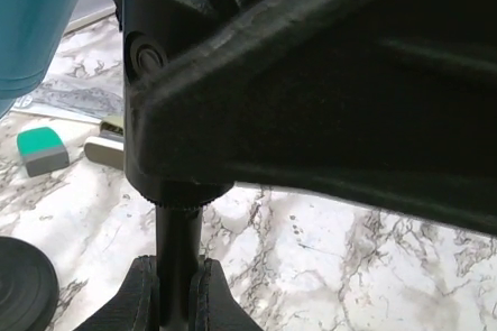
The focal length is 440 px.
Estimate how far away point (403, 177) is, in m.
0.07
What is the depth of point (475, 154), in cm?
7.1
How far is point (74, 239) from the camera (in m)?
0.40
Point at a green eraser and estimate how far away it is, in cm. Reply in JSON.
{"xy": [42, 148], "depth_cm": 44.4}
